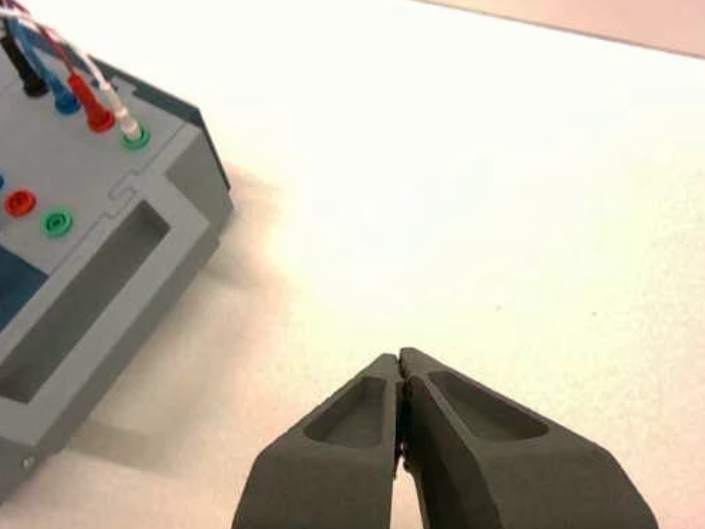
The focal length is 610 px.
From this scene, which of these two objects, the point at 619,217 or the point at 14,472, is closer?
the point at 14,472

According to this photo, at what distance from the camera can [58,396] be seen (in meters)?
0.25

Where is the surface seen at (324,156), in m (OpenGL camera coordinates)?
(-0.018, 0.071, -0.399)

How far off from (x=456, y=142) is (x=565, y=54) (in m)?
0.12

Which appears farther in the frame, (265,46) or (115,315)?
(265,46)

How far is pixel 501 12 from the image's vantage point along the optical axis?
17.70 inches

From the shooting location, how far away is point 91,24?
1.528 feet

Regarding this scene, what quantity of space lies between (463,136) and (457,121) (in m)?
0.01

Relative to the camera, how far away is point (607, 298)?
344mm

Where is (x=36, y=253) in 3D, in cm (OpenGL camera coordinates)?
(-14.3, 0.5, -27.5)

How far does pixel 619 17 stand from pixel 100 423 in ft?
1.41

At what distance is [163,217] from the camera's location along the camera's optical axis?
28.4 centimetres

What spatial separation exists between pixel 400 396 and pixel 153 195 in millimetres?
207

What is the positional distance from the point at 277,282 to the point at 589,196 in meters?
0.20

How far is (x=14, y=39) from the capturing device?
0.30 meters

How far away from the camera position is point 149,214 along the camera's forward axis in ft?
0.96

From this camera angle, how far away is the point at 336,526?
7.1 cm

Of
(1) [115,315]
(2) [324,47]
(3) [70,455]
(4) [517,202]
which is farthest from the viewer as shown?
(2) [324,47]

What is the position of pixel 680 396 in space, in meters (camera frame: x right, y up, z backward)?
(0.175, -0.071, -0.317)

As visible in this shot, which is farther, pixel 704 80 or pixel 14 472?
pixel 704 80

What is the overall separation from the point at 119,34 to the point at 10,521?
341 millimetres

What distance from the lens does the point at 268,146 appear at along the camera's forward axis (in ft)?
1.32

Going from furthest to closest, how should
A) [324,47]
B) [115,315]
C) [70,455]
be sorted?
[324,47] → [70,455] → [115,315]
